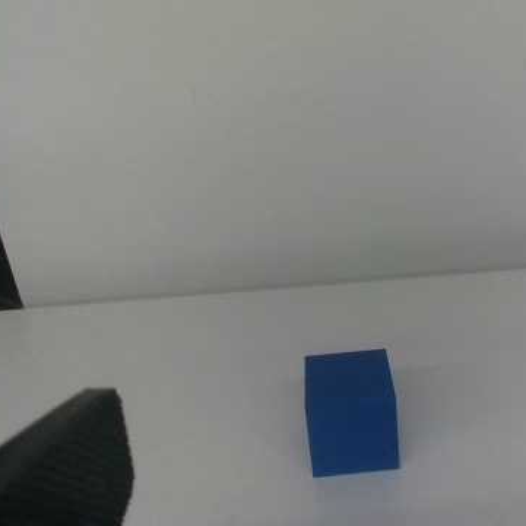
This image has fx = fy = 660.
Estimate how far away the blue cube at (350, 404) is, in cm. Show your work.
True size ≈ 6.8 cm
Endpoints: (345, 352), (357, 472)
Apparent size = √((357 - 345)² + (472 - 352)²) = 121 px
Distance = focal length × true size / apparent size = 660 × 6.8 / 121 = 37.1 cm
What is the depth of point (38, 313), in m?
0.570
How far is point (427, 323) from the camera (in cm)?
52.0
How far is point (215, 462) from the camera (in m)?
0.391
